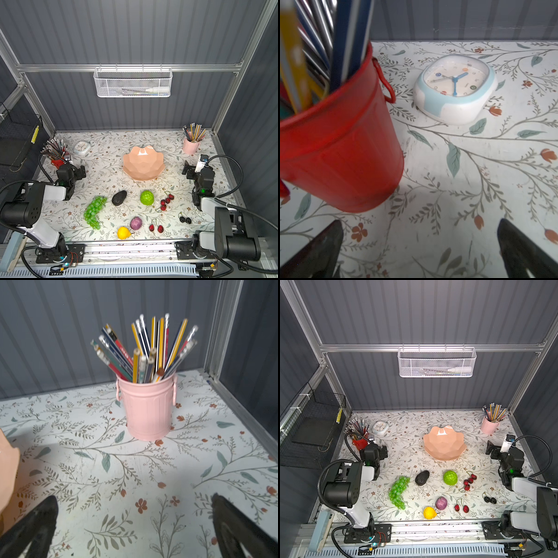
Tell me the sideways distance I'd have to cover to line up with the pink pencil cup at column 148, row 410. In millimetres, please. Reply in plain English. Just about 21 mm to the right.
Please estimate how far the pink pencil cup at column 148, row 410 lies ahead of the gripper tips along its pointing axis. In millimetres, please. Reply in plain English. 158 mm.
